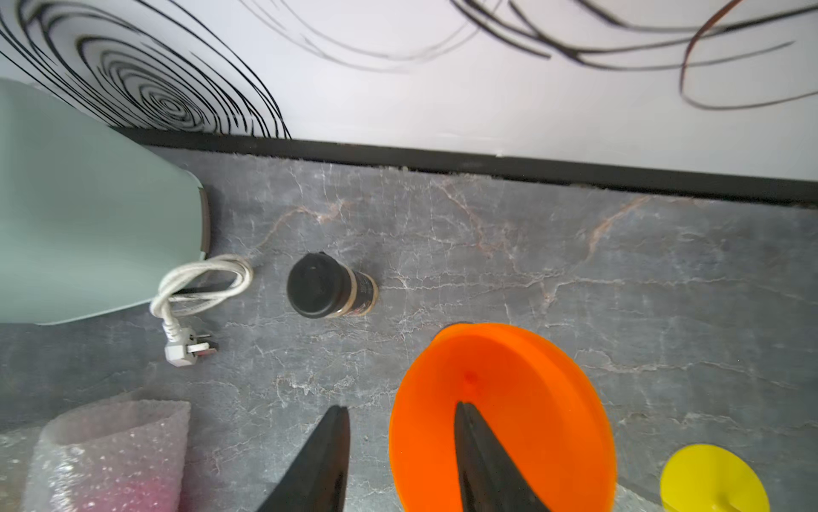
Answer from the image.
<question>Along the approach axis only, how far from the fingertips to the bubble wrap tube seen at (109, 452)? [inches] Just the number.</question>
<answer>2.6</answer>
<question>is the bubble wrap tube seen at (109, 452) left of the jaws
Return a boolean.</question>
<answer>True</answer>
